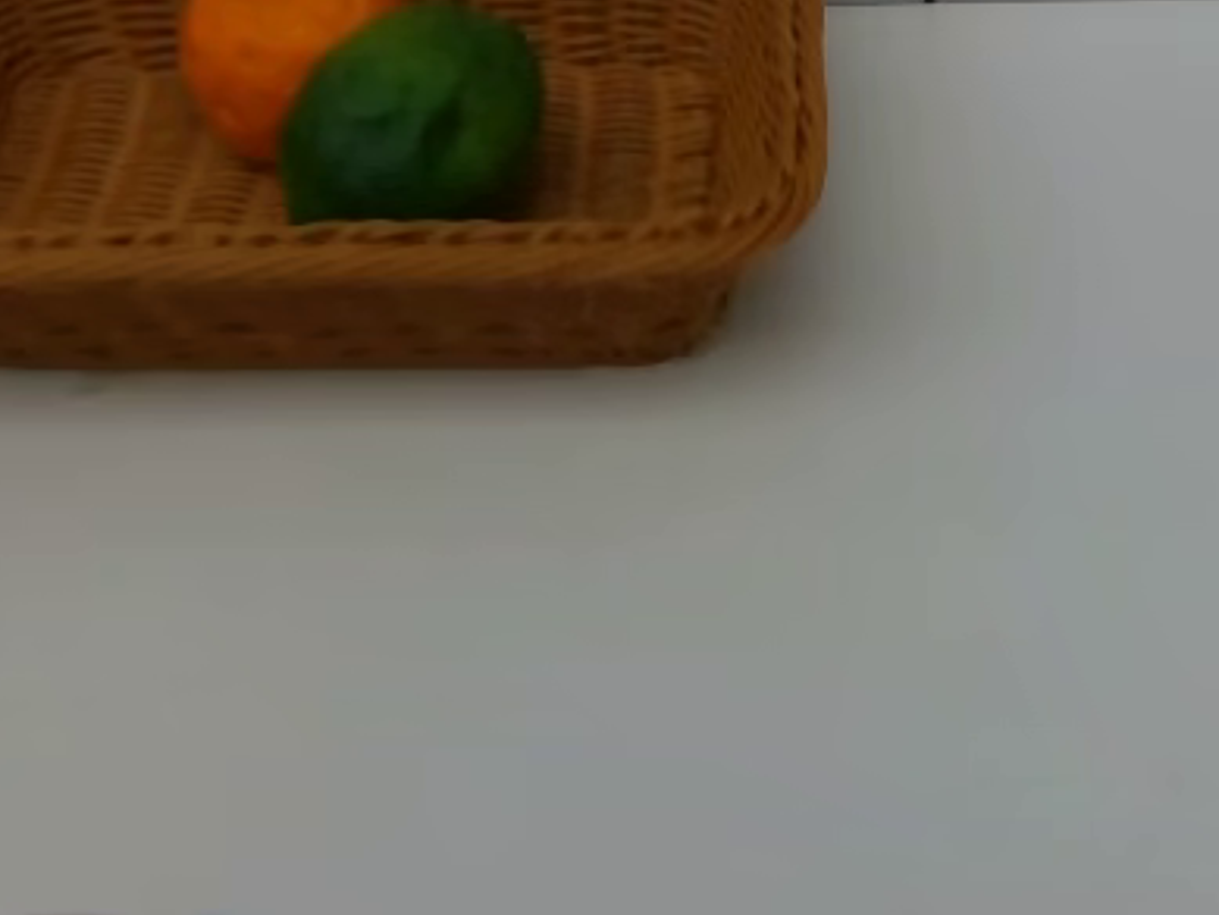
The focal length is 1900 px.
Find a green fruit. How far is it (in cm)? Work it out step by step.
Location: (418, 114)
Edge pixels: (288, 112), (539, 107)
Apparent span = √((539 - 288)² + (112 - 107)²) = 251 px
True span ≈ 7.0 cm
Depth = focal length × true span / apparent span = 1900 × 7.0 / 251 = 53.0 cm
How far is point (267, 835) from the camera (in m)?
0.446
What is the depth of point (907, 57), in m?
0.656
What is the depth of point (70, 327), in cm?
53.2
